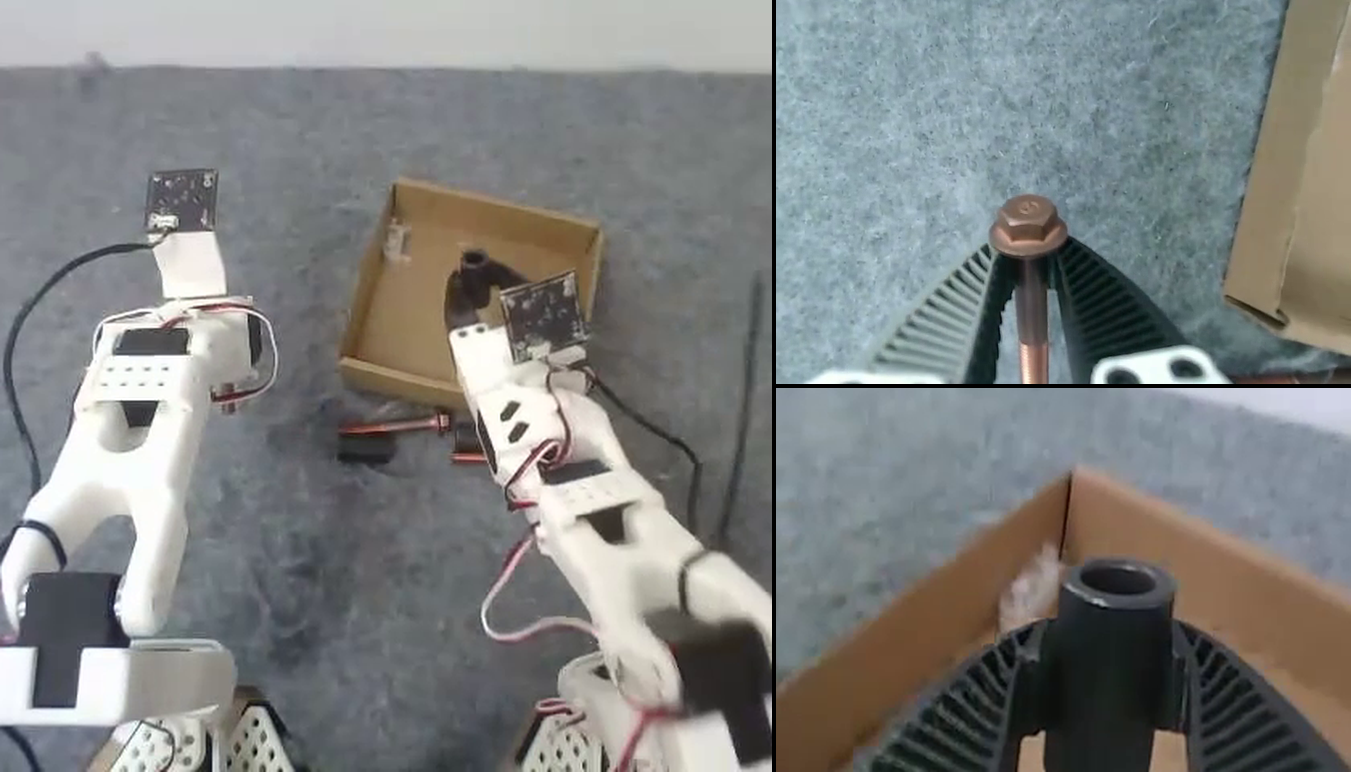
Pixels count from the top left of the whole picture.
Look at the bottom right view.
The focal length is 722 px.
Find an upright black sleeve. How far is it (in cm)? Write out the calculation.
Pixel: (1109, 666)
Endpoints: (1037, 678), (1173, 678)
Span in the image = 1173 - 1037 = 136 px
Real span ≈ 2.1 cm
Depth = focal length × real span / span in the image = 722 × 2.1 / 136 = 11.1 cm
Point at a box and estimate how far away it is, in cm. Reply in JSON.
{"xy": [1329, 650], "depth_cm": 22.8}
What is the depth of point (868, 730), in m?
0.21
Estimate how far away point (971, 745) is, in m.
0.09
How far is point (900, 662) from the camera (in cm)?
20.9
